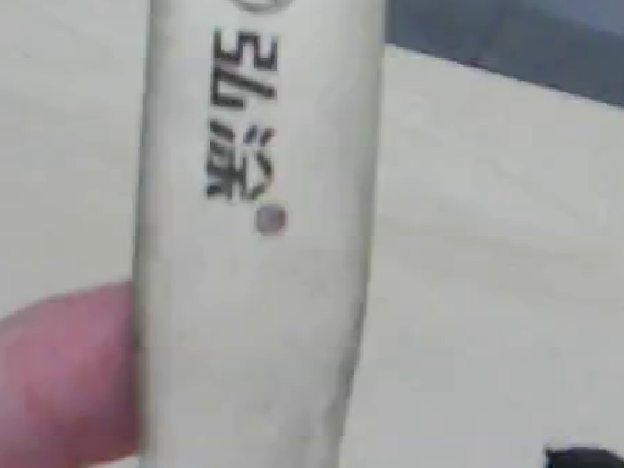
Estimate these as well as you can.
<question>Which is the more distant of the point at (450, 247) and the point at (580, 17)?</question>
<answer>the point at (580, 17)</answer>
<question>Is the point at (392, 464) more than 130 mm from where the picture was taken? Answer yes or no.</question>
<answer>yes</answer>
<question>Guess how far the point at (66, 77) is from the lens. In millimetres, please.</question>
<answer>301 mm</answer>
